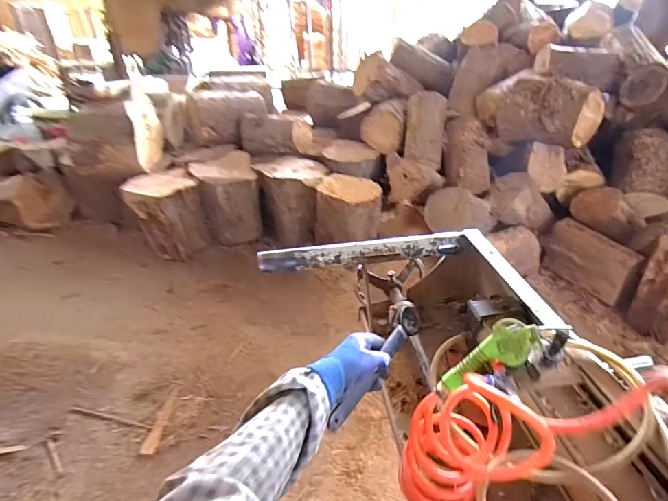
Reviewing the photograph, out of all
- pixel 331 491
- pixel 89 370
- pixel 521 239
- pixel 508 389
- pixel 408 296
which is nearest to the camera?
pixel 508 389

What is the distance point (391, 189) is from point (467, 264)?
70.49 inches

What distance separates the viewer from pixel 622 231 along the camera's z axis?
229.8 cm

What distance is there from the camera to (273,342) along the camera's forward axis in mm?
2204

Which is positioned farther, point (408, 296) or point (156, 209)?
point (156, 209)

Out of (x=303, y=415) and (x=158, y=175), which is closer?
(x=303, y=415)

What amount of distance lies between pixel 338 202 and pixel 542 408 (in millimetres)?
2004

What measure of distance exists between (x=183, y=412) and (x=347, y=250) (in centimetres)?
133.0

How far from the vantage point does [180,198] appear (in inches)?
101.40

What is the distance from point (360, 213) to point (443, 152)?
0.82m

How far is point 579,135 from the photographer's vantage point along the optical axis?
227.4 centimetres

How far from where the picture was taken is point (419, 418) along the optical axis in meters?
0.55

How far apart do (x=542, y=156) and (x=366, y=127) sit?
117.7 centimetres

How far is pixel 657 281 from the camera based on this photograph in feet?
6.29

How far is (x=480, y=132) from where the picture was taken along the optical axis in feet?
8.84

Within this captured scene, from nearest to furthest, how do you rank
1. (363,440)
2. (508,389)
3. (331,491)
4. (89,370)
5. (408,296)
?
1. (508,389)
2. (408,296)
3. (331,491)
4. (363,440)
5. (89,370)

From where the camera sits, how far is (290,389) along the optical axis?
50.4cm

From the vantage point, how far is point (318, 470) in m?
1.55

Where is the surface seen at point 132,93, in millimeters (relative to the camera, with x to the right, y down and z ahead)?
(-1141, -899, 2446)

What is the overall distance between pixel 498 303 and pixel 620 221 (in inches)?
84.18

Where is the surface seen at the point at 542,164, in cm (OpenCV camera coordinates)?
(134.0, -55.5, 249.8)

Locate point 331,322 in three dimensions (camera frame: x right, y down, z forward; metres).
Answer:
(-0.006, 0.393, 2.238)

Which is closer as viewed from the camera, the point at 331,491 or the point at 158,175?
the point at 331,491
